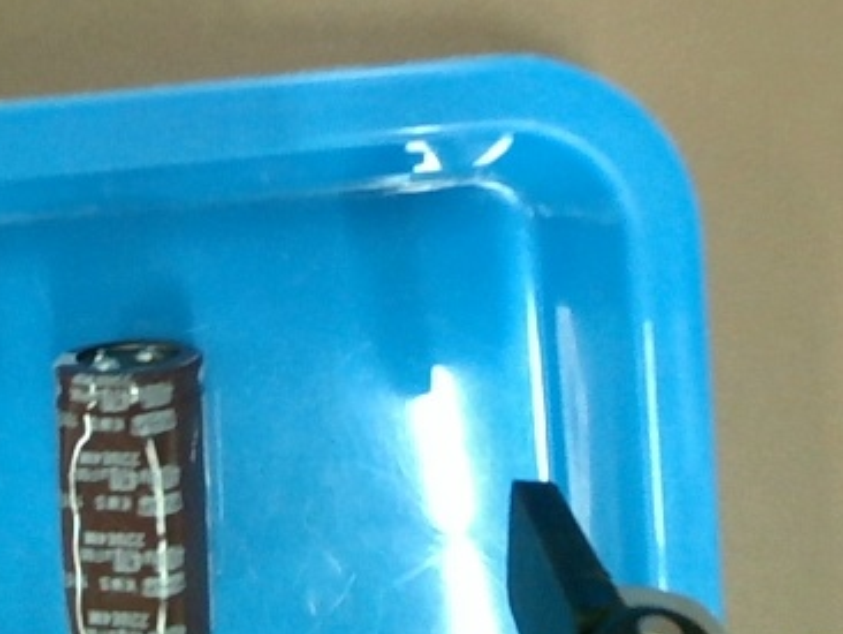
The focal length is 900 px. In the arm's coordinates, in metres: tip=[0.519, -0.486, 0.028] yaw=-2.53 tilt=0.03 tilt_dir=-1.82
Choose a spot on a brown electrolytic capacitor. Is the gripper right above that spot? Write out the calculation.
Brown electrolytic capacitor: pixel (134, 503)
Going straight down, the gripper lands at: (251, 462)
Error right in the image ~ -0.020 m
Error up in the image ~ 0.006 m (measured parallel to the ground, though from here the point appears below the landing spot)
Image right, in the arm's axes = (cos(yaw), sin(yaw)) = (cos(-2.53), sin(-2.53)) = (-0.819, -0.574)
Image up, in the arm's axes = (-sin(yaw), cos(yaw)) = (0.574, -0.819)
Move = error right * image right + error up * image up = -0.020 * (-0.819, -0.574) + 0.006 * (0.574, -0.819) = (0.020, 0.007) m
New position = tip + move = (0.519, -0.486) + (0.020, 0.007) = (0.539, -0.479) m
Distance to move = sqrt(0.020**2 + 0.007**2) = 0.021 m
Lined up (within 0.02 m)? 0.021 >= 0.02, so no
